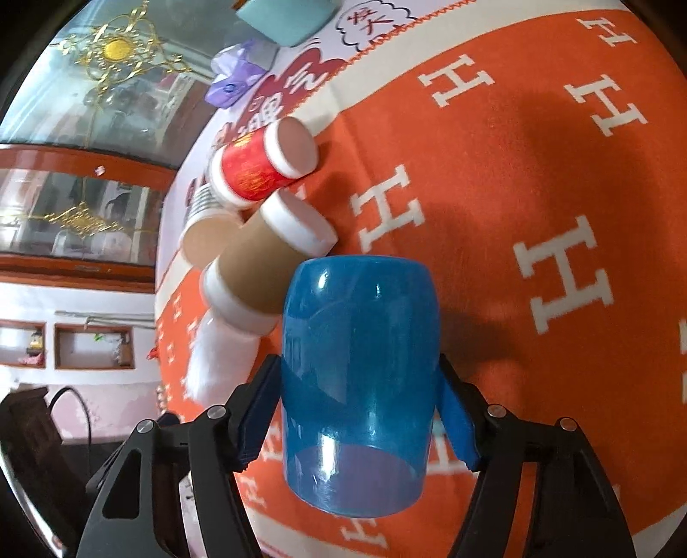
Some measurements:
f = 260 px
[request] Need to know how much deeper the point at [421, 260] is than the blue plastic cup located at [359, 365].
[reply] 5.9 cm.
[request] Distance of the point at [421, 260] relative to the brown paper cup located at [266, 266]?
[reply] 8.9 cm.
[request] Taking 30 cm as the threshold, is the brown paper cup located at [266, 266] beyond it from the camera?
[reply] No.
[request] How far back from the lens is the point at [316, 463]?
[reply] 8.2 cm.
[request] How far is the point at [353, 88] from me, looking through this camera?
[reply] 18.3 cm.
[request] What depth does the camera see the point at [204, 161] at?
[reply] 41.4 cm.
[request] From this vantage point, how far off is the point at [146, 213]?
[reply] 111.2 cm.
